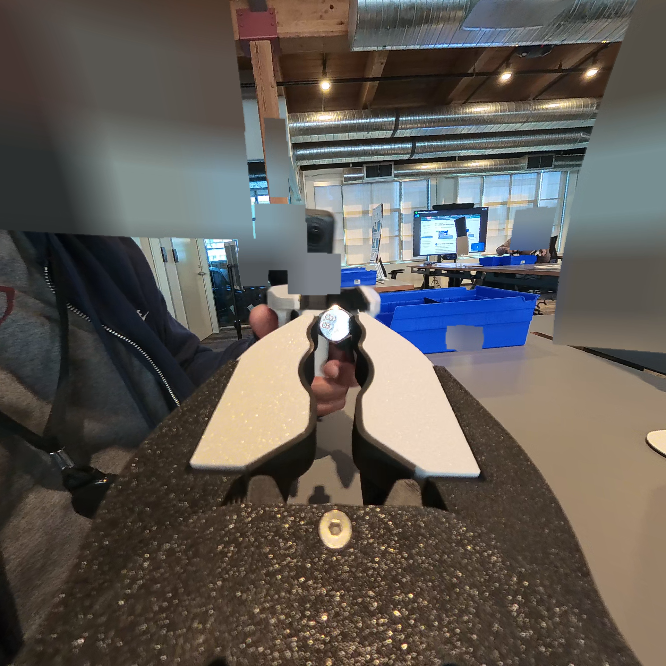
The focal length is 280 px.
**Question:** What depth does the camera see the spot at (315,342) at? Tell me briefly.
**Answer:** The spot at (315,342) is at a depth of 0.12 m.

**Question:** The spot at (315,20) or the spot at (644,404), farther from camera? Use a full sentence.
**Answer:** Of the spot at (315,20) and the spot at (644,404), the camera is farther from the spot at (315,20).

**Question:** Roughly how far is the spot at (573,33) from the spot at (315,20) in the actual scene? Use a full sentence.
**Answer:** The straight-line distance between the spot at (573,33) and the spot at (315,20) is 2.13 m.

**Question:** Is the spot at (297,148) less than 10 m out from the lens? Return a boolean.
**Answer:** true

